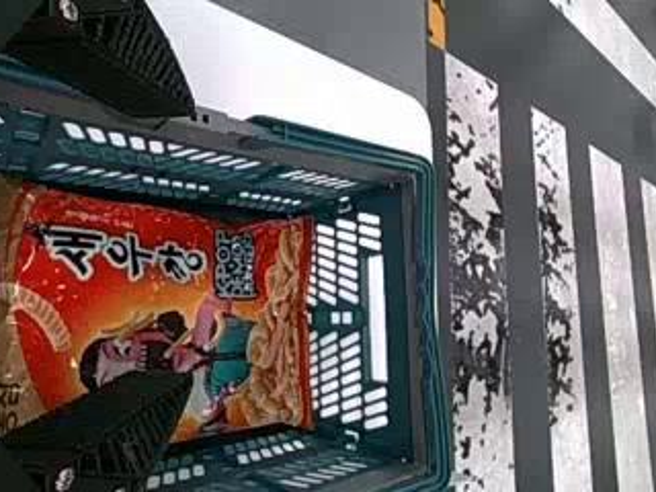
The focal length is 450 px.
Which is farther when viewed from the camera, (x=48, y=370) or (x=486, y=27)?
(x=486, y=27)

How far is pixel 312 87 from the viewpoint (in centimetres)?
44.6

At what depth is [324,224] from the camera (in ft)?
1.197

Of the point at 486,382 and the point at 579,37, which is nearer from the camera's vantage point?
the point at 486,382

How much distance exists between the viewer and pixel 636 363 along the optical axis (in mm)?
2774

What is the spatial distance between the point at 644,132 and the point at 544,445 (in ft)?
9.650

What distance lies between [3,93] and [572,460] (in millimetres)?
2612

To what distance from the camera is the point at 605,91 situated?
3071mm

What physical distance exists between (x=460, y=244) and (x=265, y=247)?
1.564 metres

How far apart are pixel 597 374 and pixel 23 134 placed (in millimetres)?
2847

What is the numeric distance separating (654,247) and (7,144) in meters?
4.115

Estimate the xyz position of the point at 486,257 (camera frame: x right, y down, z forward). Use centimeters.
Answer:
(69.1, 4.9, 188.8)

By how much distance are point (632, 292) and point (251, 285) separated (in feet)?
10.979

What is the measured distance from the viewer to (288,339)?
0.341 meters

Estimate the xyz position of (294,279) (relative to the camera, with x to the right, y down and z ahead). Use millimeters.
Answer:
(-26, 26, 351)

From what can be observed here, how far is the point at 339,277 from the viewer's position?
34.6 cm

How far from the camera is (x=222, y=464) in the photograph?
29.6cm

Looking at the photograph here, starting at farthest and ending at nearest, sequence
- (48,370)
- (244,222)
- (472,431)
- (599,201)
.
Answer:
(599,201), (472,431), (244,222), (48,370)

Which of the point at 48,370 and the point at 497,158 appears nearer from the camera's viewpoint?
the point at 48,370

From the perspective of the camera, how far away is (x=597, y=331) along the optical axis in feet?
8.095

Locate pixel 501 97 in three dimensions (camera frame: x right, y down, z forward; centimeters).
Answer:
(86.1, -74.0, 214.6)

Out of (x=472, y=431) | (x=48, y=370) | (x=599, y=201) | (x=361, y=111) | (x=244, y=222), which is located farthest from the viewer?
(x=599, y=201)

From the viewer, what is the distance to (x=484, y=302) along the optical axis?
1839 mm
